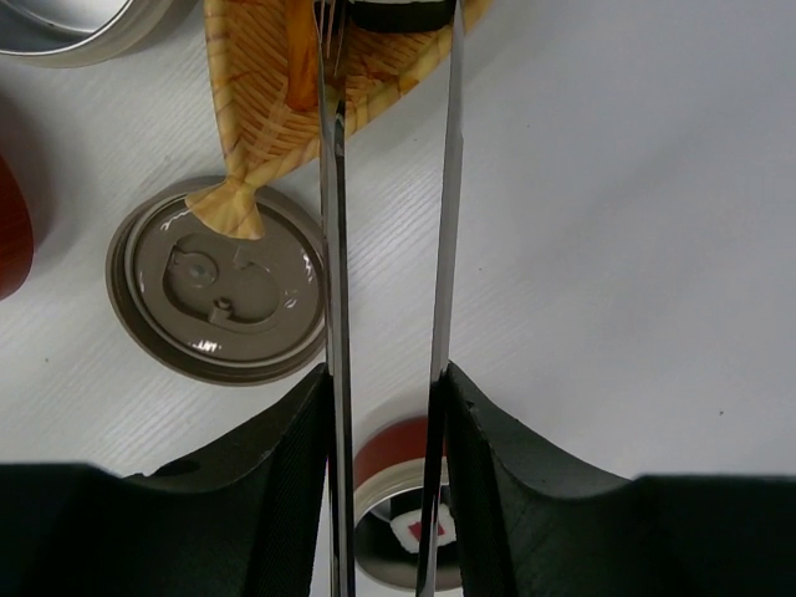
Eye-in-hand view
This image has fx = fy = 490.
Q: How far is the grey lid seen at <228, 310> from where the fingertips are?
A: 14.5cm.
Q: Identify whether the orange woven dish seen at <269, 139> is left or right of the gripper in the image.
A: Left.
Q: What is the projected distance from the fingertips to the orange woven dish seen at <269, 139> along the approach direction?
A: 9.3cm.
